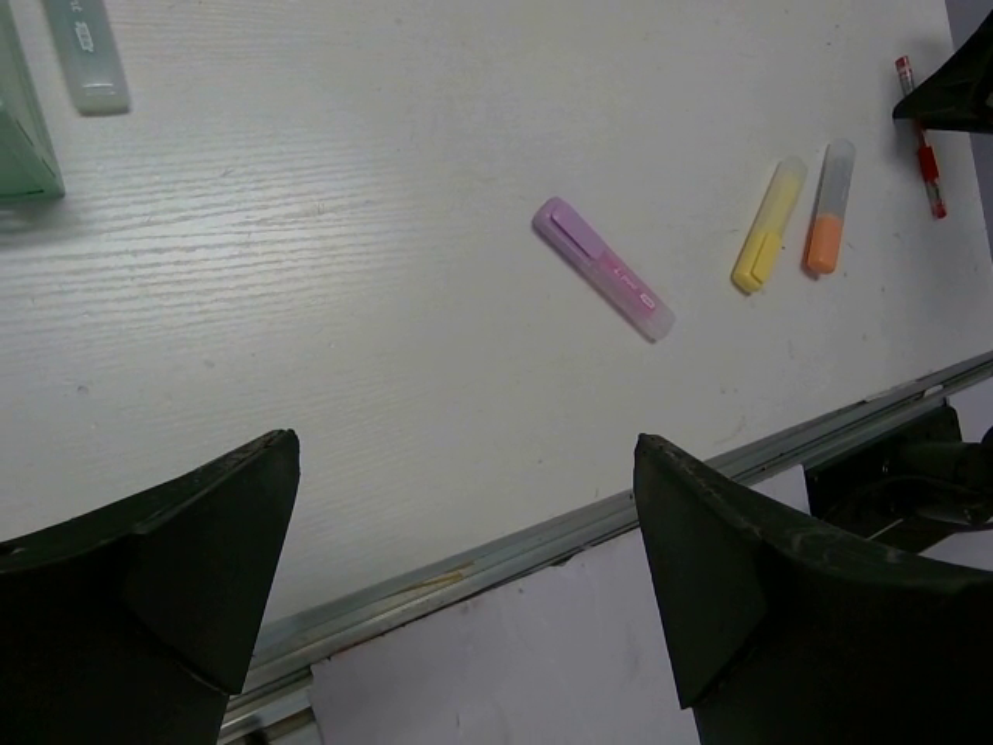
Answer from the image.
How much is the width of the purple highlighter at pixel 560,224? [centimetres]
Looks like 2.3 centimetres.
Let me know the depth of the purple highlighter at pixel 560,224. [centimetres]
Around 36.6 centimetres.
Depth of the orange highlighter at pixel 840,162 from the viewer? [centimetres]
The depth is 49.2 centimetres.
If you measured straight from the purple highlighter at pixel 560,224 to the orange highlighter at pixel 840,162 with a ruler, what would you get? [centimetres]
28.8 centimetres or so.
